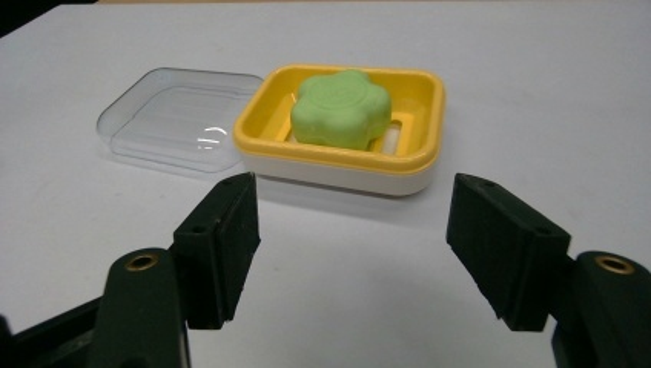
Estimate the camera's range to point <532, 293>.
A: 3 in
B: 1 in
A

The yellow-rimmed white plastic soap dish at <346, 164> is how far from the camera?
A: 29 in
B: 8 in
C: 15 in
B

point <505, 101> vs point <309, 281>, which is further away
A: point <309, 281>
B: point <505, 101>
B

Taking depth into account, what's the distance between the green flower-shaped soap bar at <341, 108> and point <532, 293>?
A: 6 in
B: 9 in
A

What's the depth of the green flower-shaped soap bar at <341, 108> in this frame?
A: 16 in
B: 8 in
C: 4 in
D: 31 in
B

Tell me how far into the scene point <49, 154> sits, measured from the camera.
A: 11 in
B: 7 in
A

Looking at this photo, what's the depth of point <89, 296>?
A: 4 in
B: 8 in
B

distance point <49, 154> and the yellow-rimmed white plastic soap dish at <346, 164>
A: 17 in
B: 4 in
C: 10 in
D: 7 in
C

